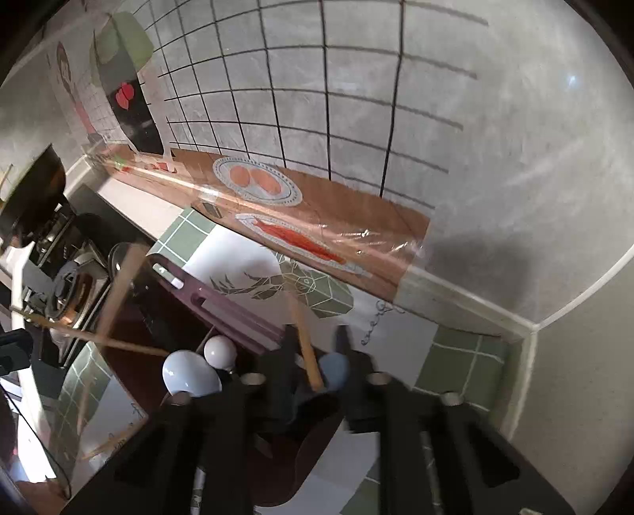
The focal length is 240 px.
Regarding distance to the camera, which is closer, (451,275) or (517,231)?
(517,231)

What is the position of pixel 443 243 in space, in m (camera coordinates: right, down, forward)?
(0.095, -0.018, 0.162)

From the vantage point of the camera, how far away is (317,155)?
16.1 cm

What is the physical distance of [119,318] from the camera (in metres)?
0.149

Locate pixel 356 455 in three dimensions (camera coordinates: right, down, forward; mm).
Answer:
(37, 166, 169)

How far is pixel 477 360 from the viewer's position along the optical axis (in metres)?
0.179

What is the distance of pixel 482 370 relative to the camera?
0.563 ft

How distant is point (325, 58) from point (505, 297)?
0.717ft

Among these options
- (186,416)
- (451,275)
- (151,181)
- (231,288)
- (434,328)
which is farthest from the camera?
(151,181)

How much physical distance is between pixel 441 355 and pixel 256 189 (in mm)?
246

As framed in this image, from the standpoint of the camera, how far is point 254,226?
0.267 metres

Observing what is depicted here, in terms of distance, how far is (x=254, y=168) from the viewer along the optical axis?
207 mm

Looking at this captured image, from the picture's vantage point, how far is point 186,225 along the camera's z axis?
12.05 inches

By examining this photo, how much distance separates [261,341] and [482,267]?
166 mm

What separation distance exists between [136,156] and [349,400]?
0.491m

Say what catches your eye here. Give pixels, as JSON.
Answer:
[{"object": "wooden stick", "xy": [307, 349]}]

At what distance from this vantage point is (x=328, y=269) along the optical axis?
0.826ft

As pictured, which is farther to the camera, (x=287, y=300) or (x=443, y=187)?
(x=287, y=300)
